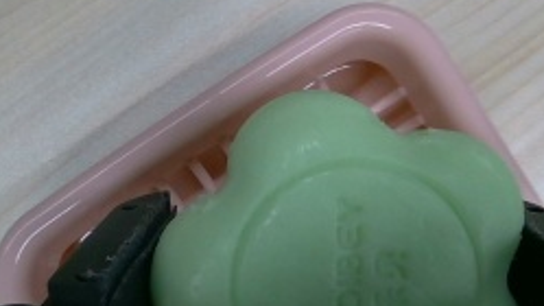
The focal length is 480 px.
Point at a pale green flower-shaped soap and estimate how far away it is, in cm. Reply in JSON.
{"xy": [330, 293], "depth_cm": 7.1}
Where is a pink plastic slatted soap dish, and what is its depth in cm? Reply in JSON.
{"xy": [370, 55], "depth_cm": 11.8}
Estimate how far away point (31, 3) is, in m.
0.14
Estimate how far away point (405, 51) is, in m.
0.11
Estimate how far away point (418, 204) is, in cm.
7.0
